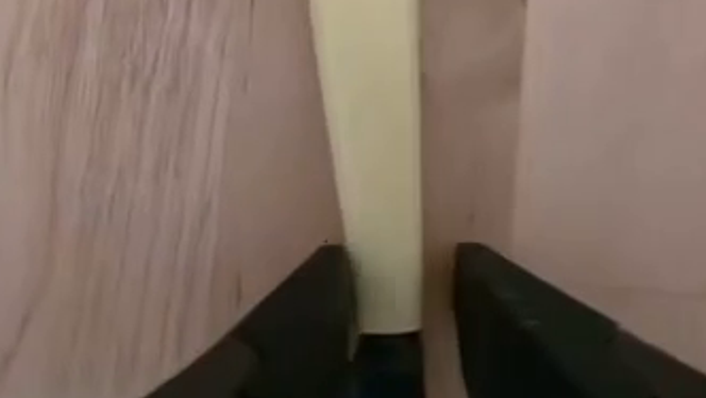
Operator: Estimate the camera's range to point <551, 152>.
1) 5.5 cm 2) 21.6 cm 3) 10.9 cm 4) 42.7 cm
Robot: 3)
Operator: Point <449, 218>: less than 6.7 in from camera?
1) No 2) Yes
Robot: 2)
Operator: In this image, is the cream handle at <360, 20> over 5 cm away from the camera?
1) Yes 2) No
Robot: 1)
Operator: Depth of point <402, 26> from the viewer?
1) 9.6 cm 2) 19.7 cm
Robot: 1)
